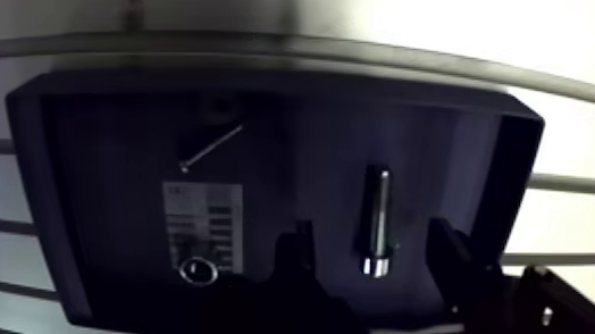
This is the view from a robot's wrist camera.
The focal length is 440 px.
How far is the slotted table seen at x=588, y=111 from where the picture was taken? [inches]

Approx. 6.9in.

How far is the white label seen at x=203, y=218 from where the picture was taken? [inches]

Approx. 7.7in.

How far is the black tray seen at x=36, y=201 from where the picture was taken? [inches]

Approx. 6.4in.

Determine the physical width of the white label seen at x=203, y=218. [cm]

Approx. 3.6cm.

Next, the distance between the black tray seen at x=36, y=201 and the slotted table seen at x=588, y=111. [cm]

Approx. 25.8cm.

